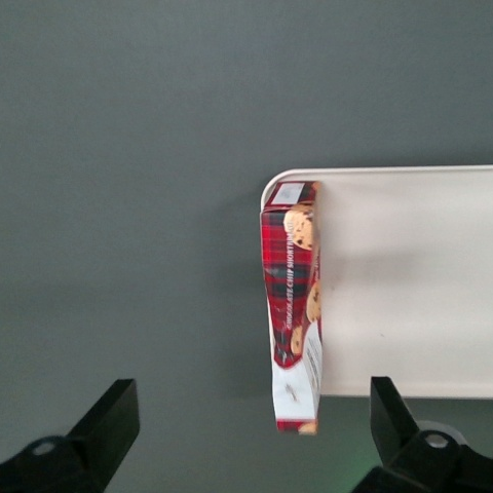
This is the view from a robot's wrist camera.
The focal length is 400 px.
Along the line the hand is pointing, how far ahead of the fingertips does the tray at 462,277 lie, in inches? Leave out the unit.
8.2

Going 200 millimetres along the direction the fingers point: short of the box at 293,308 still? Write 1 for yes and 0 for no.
0

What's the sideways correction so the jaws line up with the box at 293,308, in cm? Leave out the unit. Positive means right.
2.2

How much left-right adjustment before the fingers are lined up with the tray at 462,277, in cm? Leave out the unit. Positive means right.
18.4

